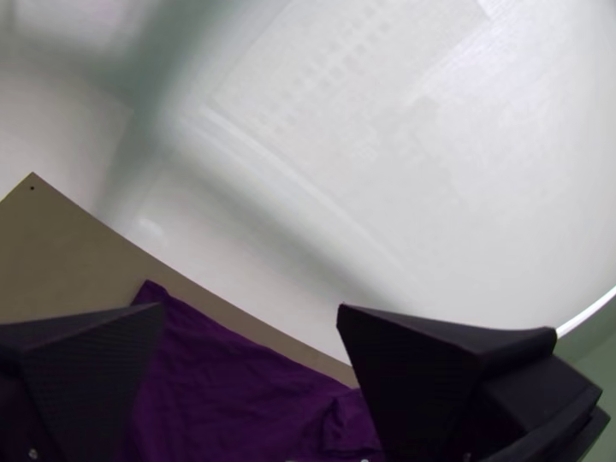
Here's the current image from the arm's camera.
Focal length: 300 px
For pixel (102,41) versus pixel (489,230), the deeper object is pixel (489,230).
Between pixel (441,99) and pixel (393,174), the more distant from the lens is pixel (393,174).
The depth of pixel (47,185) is 31.1 cm.
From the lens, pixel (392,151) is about 37.6 cm away.
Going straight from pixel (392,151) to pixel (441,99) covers 10.0 cm.
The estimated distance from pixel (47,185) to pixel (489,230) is 73.8 cm.
